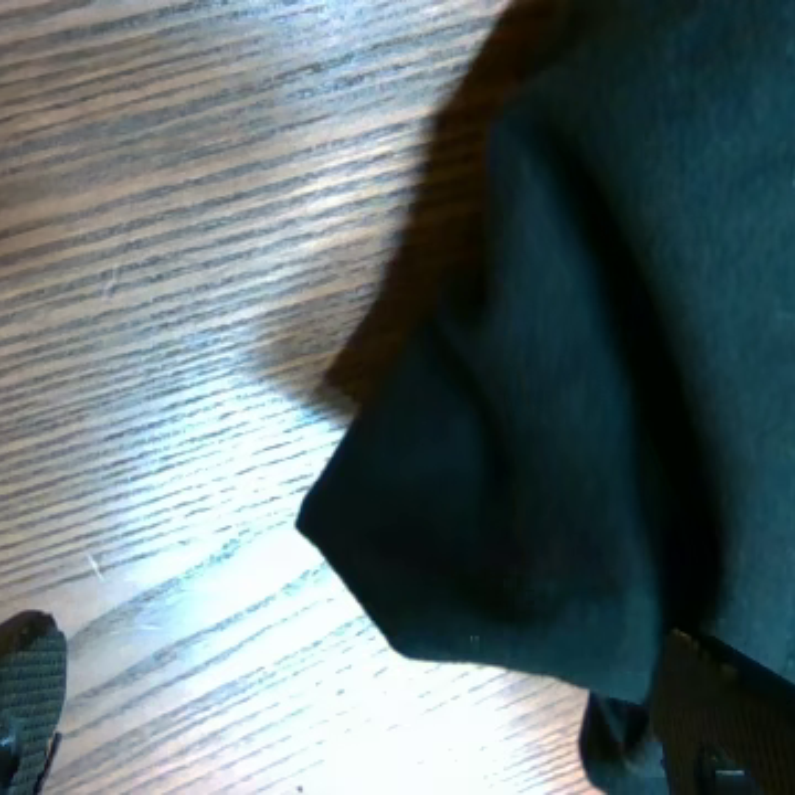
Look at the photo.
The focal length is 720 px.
- Left/right offset of the black garment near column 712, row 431 with respect to the end effector?
- 6.7 centimeters right
- how far away is the black garment from the camera in this shot
- 13.6 centimeters
- in gripper frame, up/down to the black garment?
- 0.7 centimeters up
